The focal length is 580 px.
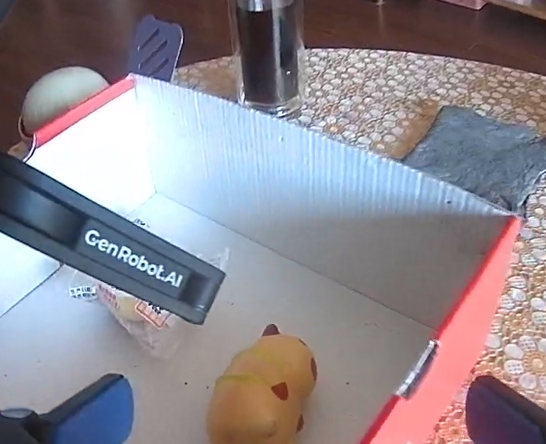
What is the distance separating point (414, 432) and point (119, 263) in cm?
15.8

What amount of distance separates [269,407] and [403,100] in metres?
0.376

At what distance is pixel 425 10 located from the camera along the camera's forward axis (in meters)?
1.904

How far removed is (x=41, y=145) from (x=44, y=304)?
4.32 inches

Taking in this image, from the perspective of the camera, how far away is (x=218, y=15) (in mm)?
2031

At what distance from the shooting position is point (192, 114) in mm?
375

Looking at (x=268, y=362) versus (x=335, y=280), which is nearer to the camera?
(x=268, y=362)

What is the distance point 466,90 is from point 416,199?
12.49 inches

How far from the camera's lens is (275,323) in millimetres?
355

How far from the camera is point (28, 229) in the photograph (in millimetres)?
148

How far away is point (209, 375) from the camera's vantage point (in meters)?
0.328

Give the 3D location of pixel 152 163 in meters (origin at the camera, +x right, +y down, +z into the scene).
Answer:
(-0.093, -0.045, 0.439)

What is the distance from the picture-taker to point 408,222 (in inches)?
11.93

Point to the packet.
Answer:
(152, 319)

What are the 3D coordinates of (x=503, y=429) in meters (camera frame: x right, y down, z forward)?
(0.044, 0.040, 0.101)

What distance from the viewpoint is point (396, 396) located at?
19.3 cm

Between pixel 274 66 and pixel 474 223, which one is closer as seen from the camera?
pixel 474 223

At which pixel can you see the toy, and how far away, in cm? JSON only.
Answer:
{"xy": [265, 401], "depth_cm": 26.3}

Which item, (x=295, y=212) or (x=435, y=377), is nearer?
(x=435, y=377)
